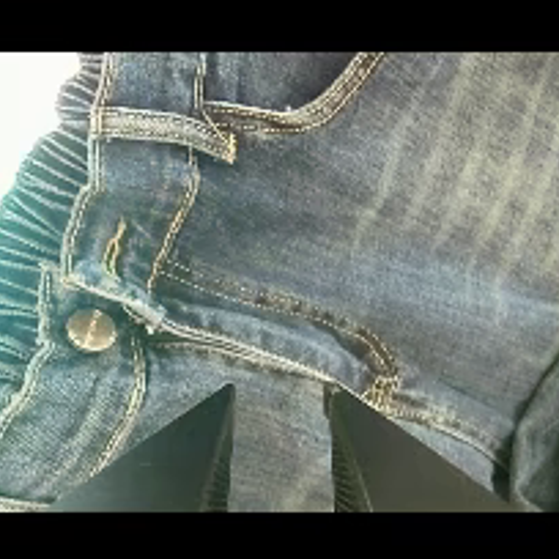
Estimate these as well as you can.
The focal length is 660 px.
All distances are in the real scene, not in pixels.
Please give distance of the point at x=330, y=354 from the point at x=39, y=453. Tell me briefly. 12.5 centimetres
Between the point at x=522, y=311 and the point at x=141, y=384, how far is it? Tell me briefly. Just about 20.4 centimetres.
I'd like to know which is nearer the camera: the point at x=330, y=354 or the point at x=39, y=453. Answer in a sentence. The point at x=39, y=453 is closest.
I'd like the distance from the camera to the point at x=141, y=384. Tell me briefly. Somewhere near 23.7 centimetres.
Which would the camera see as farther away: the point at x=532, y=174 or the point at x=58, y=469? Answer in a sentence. I'd go with the point at x=532, y=174.
